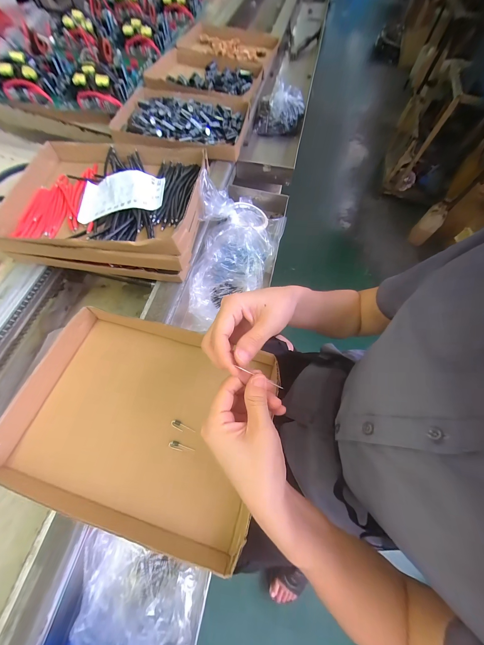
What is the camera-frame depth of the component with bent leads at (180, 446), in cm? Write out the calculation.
Edge pixels: (170, 441), (193, 451)
Physical size parallel to the image plane ≈ 3.2 cm
Size in pixels = √((193 − 170)² + (451 − 441)²) = 25 px
Focal length ≈ 240 px
Distance from the camera = focal length × physical size / size in pixels = 240 × 3.2 / 25 = 30.7 cm
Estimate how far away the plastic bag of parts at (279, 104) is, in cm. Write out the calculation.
Edge pixels: (279, 79), (279, 136)
Physical size parallel to the image plane ≈ 17.5 cm
Size in pixels = 136 − 79 = 57 px
Distance from the camera = focal length × physical size / size in pixels = 240 × 17.5 / 57 = 73.7 cm
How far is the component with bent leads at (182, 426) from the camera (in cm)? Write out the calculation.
Edge pixels: (171, 420), (194, 432)
Physical size parallel to the image plane ≈ 3.4 cm
Size in pixels = √((194 − 171)² + (432 − 420)²) = 26 px
Distance from the camera = focal length × physical size / size in pixels = 240 × 3.4 / 26 = 31.4 cm
